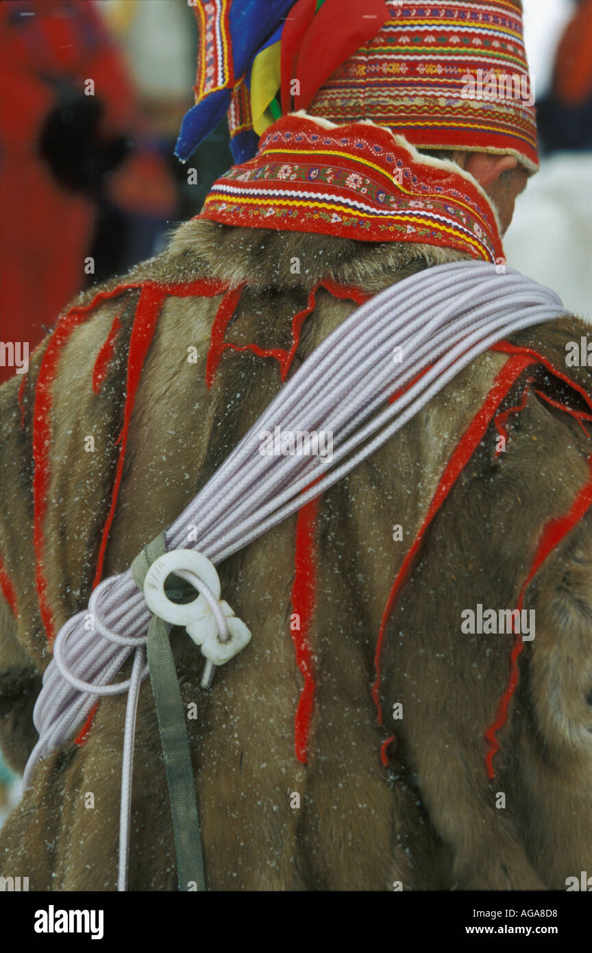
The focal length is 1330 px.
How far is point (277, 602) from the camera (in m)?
1.103
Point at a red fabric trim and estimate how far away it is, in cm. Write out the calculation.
Pixel: (444, 491)
Endpoints: (384, 764), (509, 357)
Size in pixels = sqrt((509 - 384)^2 + (764 - 357)^2) = 426 px
True size ≈ 34.3 cm
Depth = focal length * true size / size in pixels = 1330 * 34.3 / 426 = 107.1 cm
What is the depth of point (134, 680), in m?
1.120
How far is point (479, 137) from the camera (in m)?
1.311
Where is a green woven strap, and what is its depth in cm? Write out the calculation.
Pixel: (173, 736)
Endpoints: (148, 544), (193, 887)
Size in pixels = sqrt((193 - 148)^2 + (887 - 544)^2) = 346 px
True size ≈ 28.3 cm
Depth = focal length * true size / size in pixels = 1330 * 28.3 / 346 = 108.8 cm
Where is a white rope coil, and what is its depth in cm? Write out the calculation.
Pixel: (281, 485)
Endpoints: (29, 762), (490, 266)
Size in pixels = sqrt((490 - 29)^2 + (762 - 266)^2) = 677 px
True size ≈ 56.4 cm
Depth = focal length * true size / size in pixels = 1330 * 56.4 / 677 = 110.8 cm
